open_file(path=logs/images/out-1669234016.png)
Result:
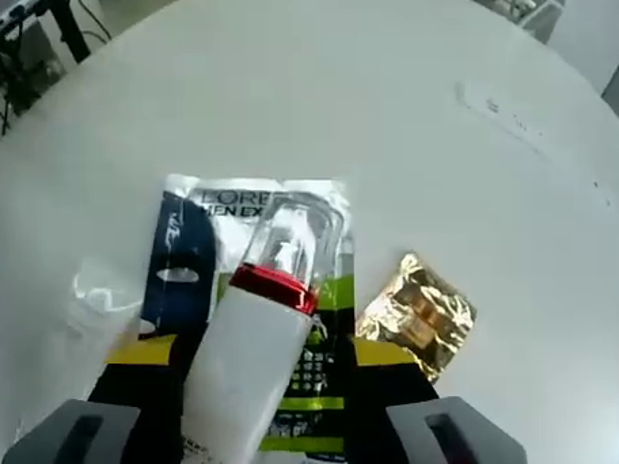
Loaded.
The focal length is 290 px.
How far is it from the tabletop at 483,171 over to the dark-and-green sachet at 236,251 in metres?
0.207 metres

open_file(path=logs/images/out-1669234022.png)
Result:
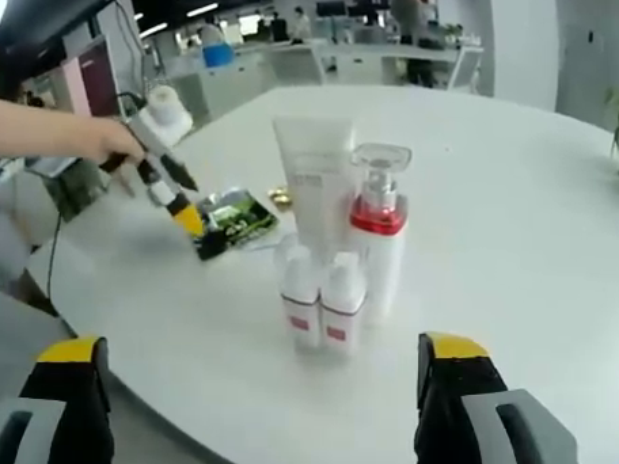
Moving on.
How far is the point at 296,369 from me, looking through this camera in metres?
0.241 metres

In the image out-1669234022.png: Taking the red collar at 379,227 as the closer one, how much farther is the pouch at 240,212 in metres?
0.240 metres

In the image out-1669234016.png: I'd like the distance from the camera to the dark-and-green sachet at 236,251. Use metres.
0.158 metres

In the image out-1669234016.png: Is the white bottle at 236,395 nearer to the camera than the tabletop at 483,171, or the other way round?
The white bottle

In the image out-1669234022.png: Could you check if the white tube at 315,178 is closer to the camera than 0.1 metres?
No

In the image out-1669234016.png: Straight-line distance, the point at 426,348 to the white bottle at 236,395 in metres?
0.108 metres

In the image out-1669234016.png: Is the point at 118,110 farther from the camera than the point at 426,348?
Yes

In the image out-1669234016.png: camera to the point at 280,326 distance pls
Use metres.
0.108 metres

